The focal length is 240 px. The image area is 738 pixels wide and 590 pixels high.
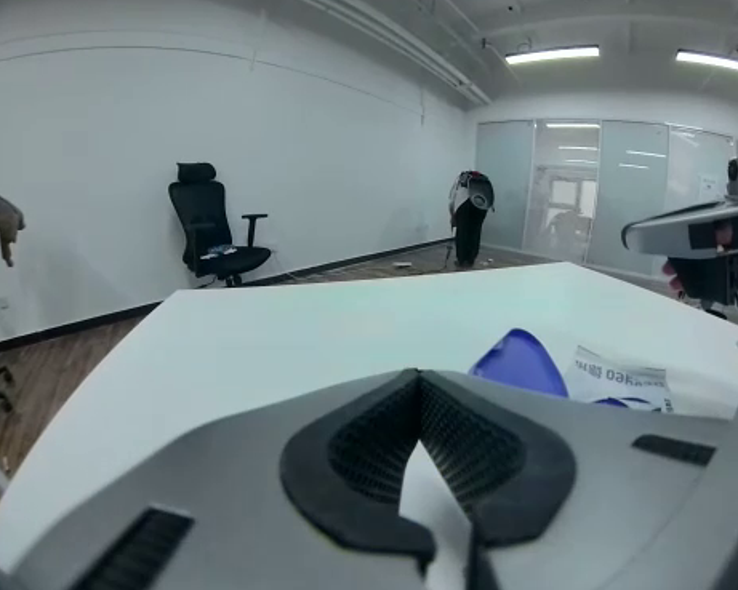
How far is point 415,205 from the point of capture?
11.010 feet

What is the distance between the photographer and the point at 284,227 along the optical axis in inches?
90.60

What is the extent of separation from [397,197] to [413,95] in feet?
4.943

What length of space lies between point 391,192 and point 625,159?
3.529 meters

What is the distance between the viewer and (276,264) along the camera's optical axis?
238.8cm

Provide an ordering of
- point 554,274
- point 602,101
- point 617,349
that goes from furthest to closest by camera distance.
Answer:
point 602,101
point 554,274
point 617,349

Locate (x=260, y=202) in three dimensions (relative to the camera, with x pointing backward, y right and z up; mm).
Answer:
(-2065, -1013, 808)

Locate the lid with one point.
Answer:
(521, 363)

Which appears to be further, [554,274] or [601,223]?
[601,223]

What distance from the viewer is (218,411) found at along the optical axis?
0.167 metres

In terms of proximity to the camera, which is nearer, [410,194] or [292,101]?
[292,101]

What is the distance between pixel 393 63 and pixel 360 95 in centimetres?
76.7

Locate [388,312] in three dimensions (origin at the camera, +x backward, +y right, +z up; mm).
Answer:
(-325, 25, -24)

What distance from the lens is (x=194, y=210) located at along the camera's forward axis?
1577 millimetres

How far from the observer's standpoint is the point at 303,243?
2.493 metres

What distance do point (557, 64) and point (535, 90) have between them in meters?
0.595

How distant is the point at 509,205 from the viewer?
3.529m

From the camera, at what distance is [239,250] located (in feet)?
6.148

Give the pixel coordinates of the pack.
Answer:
(633, 381)
